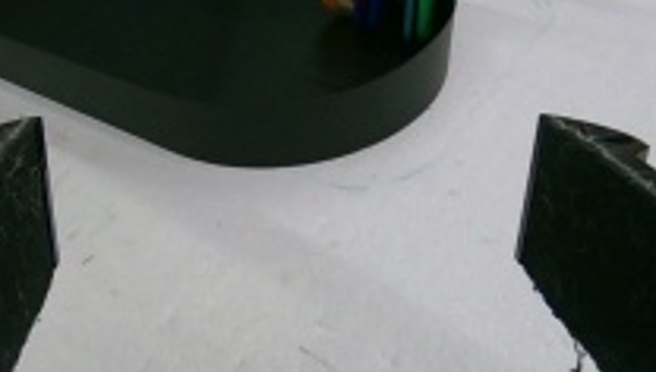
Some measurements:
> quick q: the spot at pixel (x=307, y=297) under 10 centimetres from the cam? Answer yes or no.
no
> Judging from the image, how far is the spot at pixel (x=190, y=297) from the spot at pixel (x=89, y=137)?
10.3 centimetres
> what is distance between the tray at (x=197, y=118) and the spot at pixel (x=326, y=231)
6.4 centimetres
